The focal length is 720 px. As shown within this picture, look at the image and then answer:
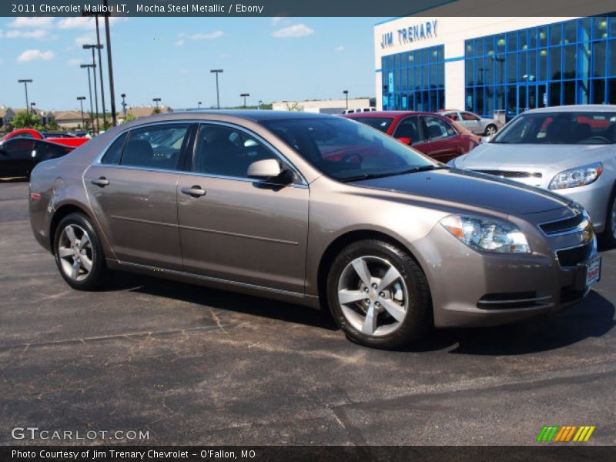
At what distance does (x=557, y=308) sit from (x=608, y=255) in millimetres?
3437

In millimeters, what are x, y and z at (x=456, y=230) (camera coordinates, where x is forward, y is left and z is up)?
(4309, -881, 2)

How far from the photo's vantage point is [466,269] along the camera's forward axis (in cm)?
426

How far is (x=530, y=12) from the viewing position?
4062cm

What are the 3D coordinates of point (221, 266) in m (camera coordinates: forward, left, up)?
(5.28, 0.63, -0.26)

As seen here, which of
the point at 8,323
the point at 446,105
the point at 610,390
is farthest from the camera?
the point at 446,105

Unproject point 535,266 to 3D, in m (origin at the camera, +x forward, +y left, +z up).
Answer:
(4.29, -1.35, -0.21)

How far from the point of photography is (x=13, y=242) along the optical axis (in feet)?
30.7

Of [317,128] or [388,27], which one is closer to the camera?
[317,128]

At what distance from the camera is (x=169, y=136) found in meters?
5.78

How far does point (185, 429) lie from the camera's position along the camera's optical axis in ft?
11.6

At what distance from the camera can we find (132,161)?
235 inches

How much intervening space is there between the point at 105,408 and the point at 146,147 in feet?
8.83

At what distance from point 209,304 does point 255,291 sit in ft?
2.86

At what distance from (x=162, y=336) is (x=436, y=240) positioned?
6.67ft

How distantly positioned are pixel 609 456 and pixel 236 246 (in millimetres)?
2845

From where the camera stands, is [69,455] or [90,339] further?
[90,339]

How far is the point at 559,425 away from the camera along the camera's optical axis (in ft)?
11.4

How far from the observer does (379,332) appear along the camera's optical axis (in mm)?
4602

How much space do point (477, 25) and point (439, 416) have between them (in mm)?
45239

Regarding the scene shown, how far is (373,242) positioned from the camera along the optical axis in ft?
14.9

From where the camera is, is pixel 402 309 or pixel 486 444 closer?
pixel 486 444

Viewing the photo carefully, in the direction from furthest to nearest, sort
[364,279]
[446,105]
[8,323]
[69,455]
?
[446,105], [8,323], [364,279], [69,455]
